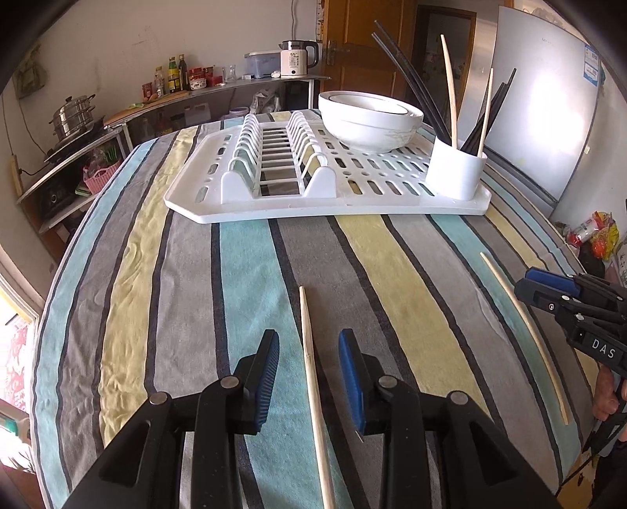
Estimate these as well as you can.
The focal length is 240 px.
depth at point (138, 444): 4.3 cm
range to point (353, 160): 30.5 cm
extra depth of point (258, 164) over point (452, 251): 7.2 cm
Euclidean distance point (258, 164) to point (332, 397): 26.7 cm
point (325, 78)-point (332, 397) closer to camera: Point (332, 397)
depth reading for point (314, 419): 11.3 cm
